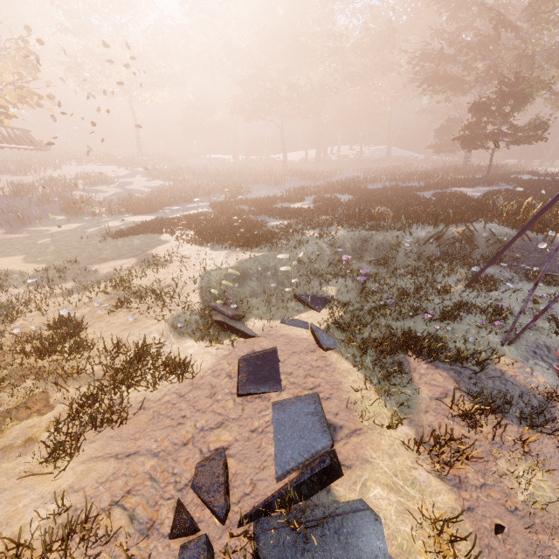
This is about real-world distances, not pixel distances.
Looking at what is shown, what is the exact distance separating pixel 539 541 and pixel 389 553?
2183 millimetres

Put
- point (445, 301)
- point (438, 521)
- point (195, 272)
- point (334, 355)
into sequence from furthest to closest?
1. point (195, 272)
2. point (445, 301)
3. point (334, 355)
4. point (438, 521)

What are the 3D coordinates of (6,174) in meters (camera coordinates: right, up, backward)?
(-35.22, 13.58, -36.06)

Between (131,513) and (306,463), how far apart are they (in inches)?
114

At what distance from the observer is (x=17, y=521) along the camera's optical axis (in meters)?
4.25

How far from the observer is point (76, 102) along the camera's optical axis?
6631 centimetres

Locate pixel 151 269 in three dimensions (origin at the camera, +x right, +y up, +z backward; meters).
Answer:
(-5.99, 0.47, -13.09)

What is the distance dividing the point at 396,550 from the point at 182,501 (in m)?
3.34

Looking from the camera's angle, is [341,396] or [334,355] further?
[334,355]

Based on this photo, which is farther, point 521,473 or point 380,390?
point 380,390

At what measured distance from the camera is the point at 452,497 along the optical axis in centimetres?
443

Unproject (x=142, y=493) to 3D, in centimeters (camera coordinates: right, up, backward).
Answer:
(-229, -357, -468)

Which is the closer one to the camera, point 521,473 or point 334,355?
point 521,473

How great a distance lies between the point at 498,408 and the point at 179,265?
11.4 m

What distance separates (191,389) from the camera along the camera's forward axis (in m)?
6.90

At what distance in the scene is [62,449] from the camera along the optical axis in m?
5.36

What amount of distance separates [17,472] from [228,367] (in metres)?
4.32

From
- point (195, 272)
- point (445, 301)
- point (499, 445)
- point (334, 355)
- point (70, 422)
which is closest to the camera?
point (499, 445)

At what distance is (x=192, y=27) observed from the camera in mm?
45375

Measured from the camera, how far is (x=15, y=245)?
1806 cm

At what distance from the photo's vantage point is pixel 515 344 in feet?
25.0

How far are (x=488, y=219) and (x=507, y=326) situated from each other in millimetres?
9273

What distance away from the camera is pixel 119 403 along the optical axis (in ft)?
21.0
